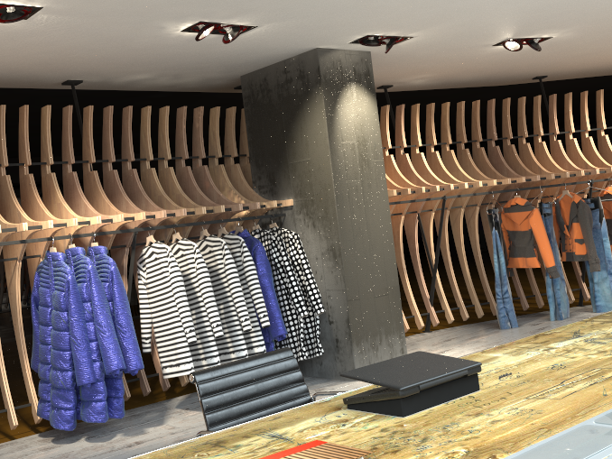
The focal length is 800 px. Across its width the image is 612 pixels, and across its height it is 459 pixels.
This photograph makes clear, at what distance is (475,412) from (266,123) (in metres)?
5.24

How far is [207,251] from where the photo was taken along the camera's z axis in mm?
6514

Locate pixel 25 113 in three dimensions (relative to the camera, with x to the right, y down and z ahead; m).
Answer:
(-2.21, -0.92, 6.26)

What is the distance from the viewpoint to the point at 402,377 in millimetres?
2394

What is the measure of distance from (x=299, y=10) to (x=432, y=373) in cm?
356

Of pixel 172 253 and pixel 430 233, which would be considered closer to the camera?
pixel 172 253

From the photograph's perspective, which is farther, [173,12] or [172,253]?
[172,253]

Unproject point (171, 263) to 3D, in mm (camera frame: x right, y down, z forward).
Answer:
(-998, 253, 5978)

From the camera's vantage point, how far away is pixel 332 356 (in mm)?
6831

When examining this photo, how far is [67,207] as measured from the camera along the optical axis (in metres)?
6.24

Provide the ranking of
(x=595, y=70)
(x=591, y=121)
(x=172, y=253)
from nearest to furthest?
(x=172, y=253), (x=595, y=70), (x=591, y=121)

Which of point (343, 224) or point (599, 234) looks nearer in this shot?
point (343, 224)

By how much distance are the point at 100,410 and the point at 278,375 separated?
2901mm

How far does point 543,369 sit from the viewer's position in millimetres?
2723

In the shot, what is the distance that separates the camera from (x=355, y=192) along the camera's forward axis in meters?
6.77

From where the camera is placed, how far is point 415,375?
2.41 metres

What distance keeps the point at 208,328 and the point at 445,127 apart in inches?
166

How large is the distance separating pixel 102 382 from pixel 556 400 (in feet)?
12.9

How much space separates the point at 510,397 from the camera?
2.40 meters

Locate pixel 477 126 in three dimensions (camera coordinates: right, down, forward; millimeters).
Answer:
(1984, -1188, 9198)

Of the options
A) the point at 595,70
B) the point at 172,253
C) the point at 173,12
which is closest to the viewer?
the point at 173,12

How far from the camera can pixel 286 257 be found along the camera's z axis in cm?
659

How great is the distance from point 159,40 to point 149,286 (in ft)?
6.24
